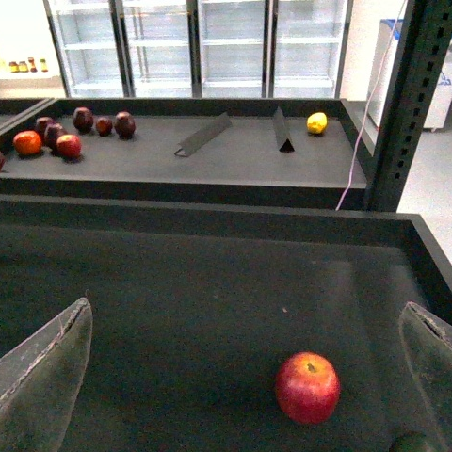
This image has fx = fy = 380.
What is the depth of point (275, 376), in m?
0.54
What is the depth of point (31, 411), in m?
0.07
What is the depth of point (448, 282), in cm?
59.2
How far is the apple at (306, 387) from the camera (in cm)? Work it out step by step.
Physical size ≈ 7.9 cm
Edge pixels: (275, 387), (339, 387)
Apparent size = 339 − 275 = 64 px
Depth = focal length × physical size ÷ apparent size = 380 × 7.9 ÷ 64 = 46.9 cm
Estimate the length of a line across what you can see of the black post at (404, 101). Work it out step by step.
Physical size ≈ 7.3 cm
Edge pixels: (387, 96), (428, 109)
Apparent size = √((428 − 387)² + (109 − 96)²) = 43 px
